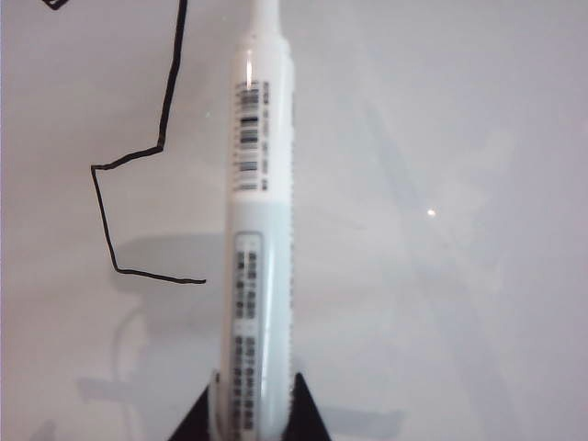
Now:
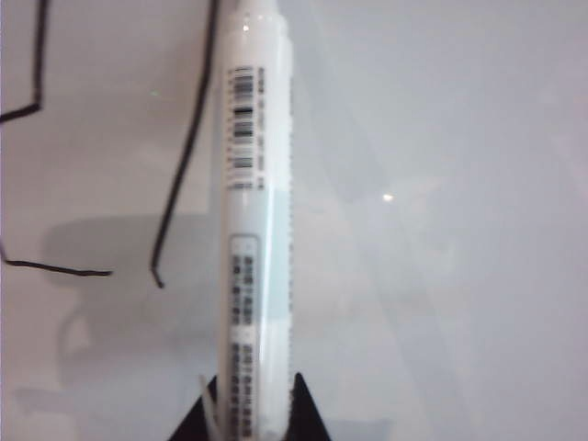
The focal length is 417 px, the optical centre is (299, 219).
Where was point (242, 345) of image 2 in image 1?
moved
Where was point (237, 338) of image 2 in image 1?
moved
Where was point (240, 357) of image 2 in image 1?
moved
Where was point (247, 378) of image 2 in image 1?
moved
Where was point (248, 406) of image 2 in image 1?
moved
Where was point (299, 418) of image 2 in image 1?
on the gripper
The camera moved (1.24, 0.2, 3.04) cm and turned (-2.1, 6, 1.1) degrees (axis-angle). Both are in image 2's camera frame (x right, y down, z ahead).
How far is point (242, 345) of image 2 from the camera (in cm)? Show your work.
Match in image 1: it moved, so can't triangulate
Depth by eye: about 7.8 cm
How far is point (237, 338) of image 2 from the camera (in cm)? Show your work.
Match in image 1: it moved, so can't triangulate
Depth by eye: about 7.9 cm
